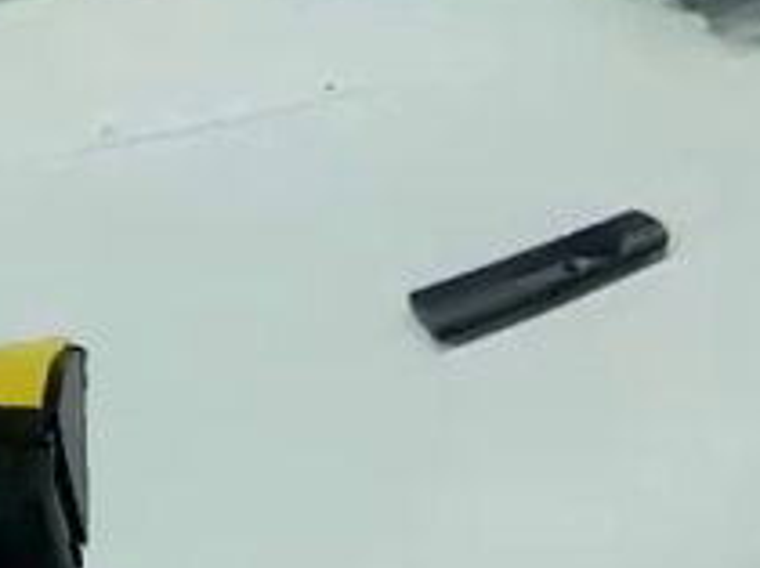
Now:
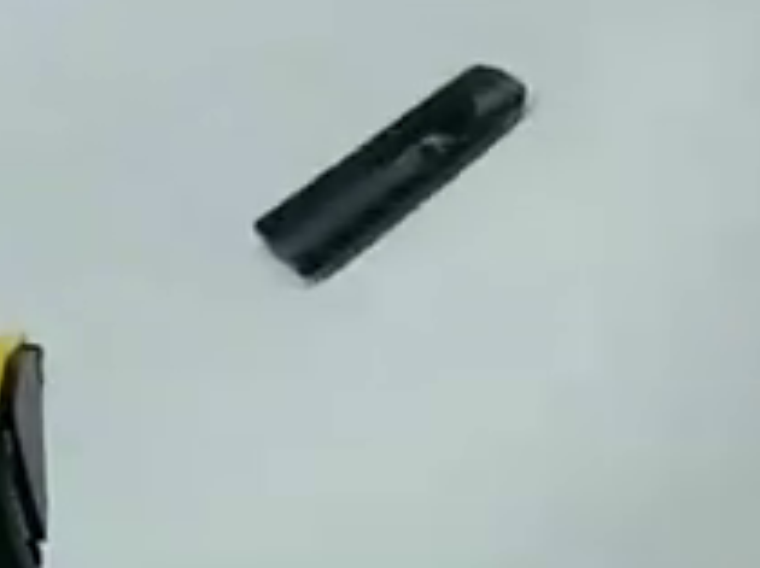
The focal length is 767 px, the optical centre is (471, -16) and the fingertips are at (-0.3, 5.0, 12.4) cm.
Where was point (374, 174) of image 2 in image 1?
[521, 277]
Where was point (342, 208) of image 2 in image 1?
[487, 296]
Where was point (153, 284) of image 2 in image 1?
[304, 329]
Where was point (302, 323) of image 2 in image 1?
[428, 386]
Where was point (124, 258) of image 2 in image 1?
[284, 307]
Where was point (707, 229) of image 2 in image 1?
out of view
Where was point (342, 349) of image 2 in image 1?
[460, 411]
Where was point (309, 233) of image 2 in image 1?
[454, 309]
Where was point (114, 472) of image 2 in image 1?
[211, 484]
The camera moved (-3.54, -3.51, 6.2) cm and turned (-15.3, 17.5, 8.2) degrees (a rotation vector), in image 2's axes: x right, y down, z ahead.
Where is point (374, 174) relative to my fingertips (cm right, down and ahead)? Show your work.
Match in image 1: (521, 277)
Lens distortion: too large to triangulate
Depth by eye ≈ 34.2 cm
Right of the camera ≈ -4.4 cm
Down from the camera ≈ 8.7 cm
Offset = (right, down, depth) - fingertips = (-4.4, 8.7, 34.2) - (-0.3, 5.0, 12.4) = (-4.1, 3.7, 21.8) cm
Between the fingers? no
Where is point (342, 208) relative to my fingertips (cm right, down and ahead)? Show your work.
Match in image 1: (487, 296)
Lens distortion: too large to triangulate
Depth by eye ≈ 32.4 cm
Right of the camera ≈ -5.7 cm
Down from the camera ≈ 9.8 cm
Offset = (right, down, depth) - fingertips = (-5.7, 9.8, 32.4) - (-0.3, 5.0, 12.4) = (-5.4, 4.8, 20.0) cm
Between the fingers? no
